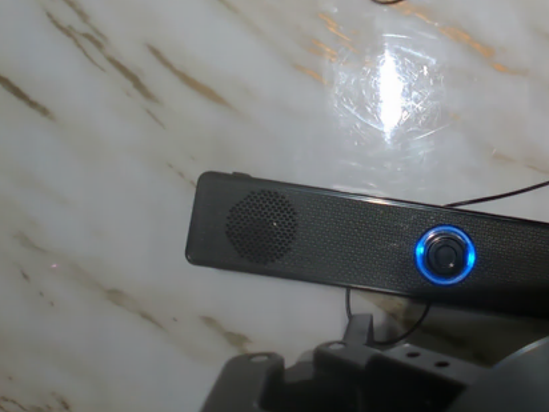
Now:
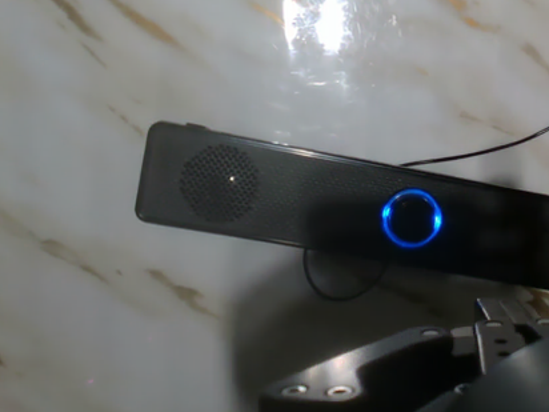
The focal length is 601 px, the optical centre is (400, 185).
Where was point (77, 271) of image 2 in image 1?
[138, 318]
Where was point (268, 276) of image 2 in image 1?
[313, 321]
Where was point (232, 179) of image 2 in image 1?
[273, 222]
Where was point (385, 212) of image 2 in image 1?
[419, 250]
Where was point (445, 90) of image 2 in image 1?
[478, 132]
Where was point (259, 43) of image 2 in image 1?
[300, 99]
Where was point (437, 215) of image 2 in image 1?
[471, 251]
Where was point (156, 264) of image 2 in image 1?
[209, 311]
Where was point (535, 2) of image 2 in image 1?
out of view
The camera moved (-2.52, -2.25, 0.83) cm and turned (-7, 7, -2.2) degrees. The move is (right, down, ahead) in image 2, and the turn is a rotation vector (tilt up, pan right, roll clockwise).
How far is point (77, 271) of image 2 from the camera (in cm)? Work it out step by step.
Same point in image 1: (138, 318)
Lens distortion: small
Without the rotation = (138, 318) rotated by (7, -7, 2.2) degrees = (47, 237)
Parallax in y = 237 - 271 = -34 px
Pixels from centre = 237 - 185 = 52 px
Depth = (focal length · move down - pixels from centre · move ahead) / parallax = (601 · (-2.25) - 52 · 0.83) / (-34) = (-1352.25 - 43.16) / (-34) = -1395.41 / (-34) = 41.0 cm
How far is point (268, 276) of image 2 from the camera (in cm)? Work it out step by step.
Same point in image 1: (313, 321)
Lens distortion: small
Without the rotation = (313, 321) rotated by (7, -7, 2.2) degrees = (235, 243)
Parallax in x = 235 - 268 = -33 px
Pixels from centre = 235 - 400 = -165 px
Depth = (focal length · move right - pixels from centre · move ahead) / parallax = (601 · (-2.52) - (-165) · 0.83) / (-33) = (-1514.52 - (-136.95)) / (-33) = -1377.57 / (-33) = 41.7 cm
